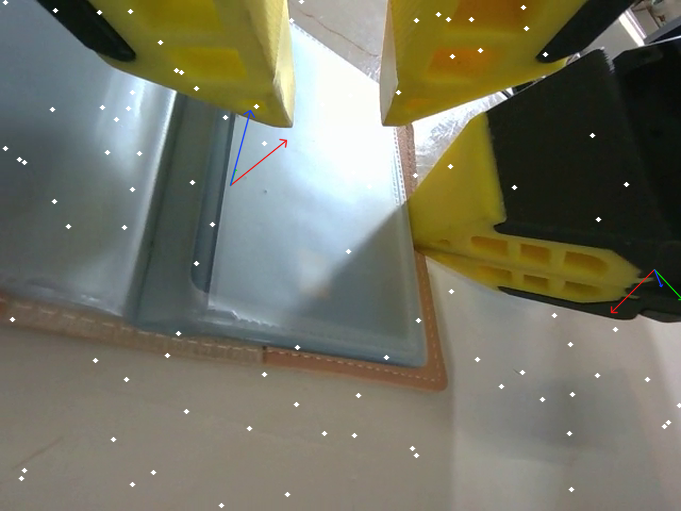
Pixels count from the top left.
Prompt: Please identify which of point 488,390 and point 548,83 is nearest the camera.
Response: point 548,83

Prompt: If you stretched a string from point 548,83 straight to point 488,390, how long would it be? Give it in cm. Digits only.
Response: 9.3

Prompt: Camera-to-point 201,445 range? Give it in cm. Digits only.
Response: 7.3

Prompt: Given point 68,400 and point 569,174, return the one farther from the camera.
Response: point 569,174

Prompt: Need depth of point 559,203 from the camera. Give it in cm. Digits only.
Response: 9.6

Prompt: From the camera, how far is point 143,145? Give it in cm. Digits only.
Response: 8.3

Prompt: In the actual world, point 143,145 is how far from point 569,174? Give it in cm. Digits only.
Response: 9.5

